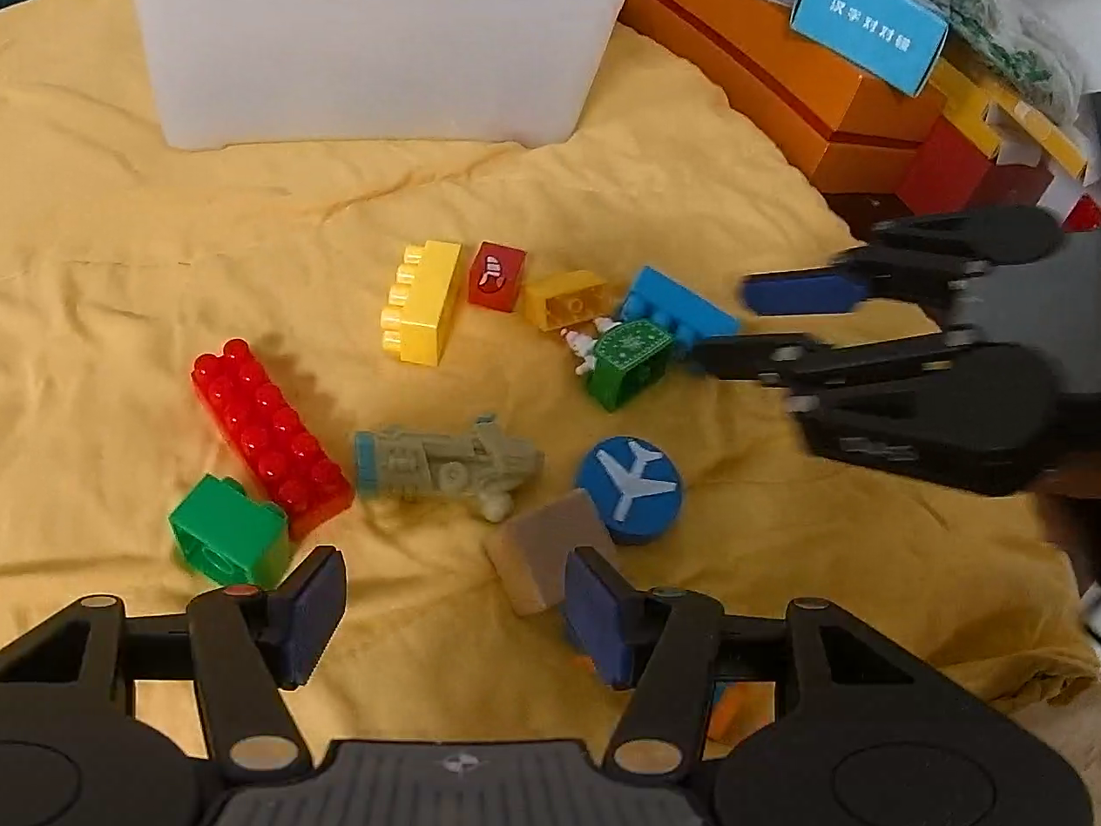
**Question:** Distance from the blue carton at (x=869, y=18) to the red brick at (x=267, y=435)? In inches, please. Number only.
**Answer:** 16.6

**Question:** Distance from the wooden block at (x=546, y=558) to the green block at (x=229, y=531)? In inches, please. Number only.
**Answer:** 3.7

**Question:** Distance from the yellow cloth at (x=19, y=282) to the yellow brick at (x=420, y=300)? In inches, please. Number only.
**Answer:** 7.4

**Question:** Distance from the grey-green toy vehicle at (x=447, y=468) to the blue plane disc at (x=630, y=489)? In inches, please. Number only.
**Answer:** 2.6

**Question:** farther from camera: the green block at (x=229, y=531) or the yellow brick at (x=420, y=300)?
**Answer:** yellow brick

**Question:** Could you check which is nearer to the camera, the red brick at (x=267, y=435) or the yellow cloth?
**Answer:** red brick

